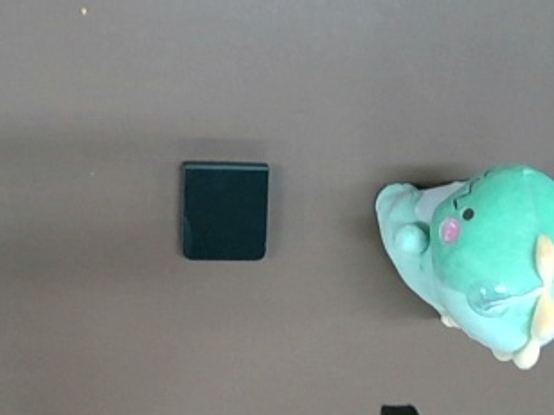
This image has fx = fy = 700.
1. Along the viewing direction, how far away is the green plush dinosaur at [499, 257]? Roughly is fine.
roughly 45 cm
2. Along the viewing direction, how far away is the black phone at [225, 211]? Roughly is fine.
roughly 59 cm
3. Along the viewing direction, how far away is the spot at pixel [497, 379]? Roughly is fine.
roughly 67 cm
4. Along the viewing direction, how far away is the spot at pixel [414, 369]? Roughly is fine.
roughly 65 cm
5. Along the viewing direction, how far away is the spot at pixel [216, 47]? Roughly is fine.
roughly 56 cm
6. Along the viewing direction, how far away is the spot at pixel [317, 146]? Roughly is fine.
roughly 59 cm
